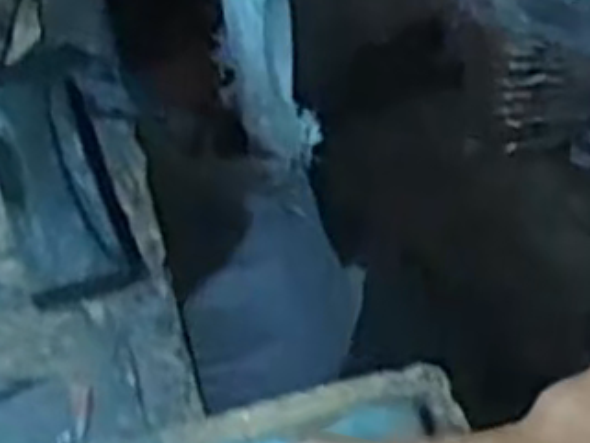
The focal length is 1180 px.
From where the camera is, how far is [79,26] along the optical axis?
76.7 centimetres

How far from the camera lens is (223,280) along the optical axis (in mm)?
1159

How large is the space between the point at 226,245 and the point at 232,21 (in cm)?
22.5

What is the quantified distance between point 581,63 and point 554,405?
124.8 cm

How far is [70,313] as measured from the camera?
606mm

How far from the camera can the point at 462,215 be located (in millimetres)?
1810

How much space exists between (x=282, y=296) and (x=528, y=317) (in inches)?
23.53

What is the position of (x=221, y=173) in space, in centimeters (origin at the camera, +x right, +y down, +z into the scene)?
(-5.7, -3.7, 92.3)

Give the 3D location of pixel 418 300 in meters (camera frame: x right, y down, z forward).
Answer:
(0.183, 0.117, 1.754)

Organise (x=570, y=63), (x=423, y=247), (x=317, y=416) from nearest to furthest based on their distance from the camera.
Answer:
(x=317, y=416), (x=570, y=63), (x=423, y=247)

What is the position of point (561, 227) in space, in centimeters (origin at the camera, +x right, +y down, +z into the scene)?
(39.6, 0.8, 174.1)

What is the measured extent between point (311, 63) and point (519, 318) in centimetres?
50.8

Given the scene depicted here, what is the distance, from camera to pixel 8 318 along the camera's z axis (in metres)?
0.61

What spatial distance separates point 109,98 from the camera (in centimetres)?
70.5

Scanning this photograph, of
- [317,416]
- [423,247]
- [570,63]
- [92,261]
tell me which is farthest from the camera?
[423,247]

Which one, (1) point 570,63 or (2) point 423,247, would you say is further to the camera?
(2) point 423,247

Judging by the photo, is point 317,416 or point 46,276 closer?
point 317,416

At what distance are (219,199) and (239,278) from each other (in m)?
0.23

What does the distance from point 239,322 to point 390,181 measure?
0.66m

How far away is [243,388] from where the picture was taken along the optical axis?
126.8cm

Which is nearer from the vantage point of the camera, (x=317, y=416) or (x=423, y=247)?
(x=317, y=416)

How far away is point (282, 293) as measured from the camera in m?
1.25

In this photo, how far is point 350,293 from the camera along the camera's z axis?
1672mm
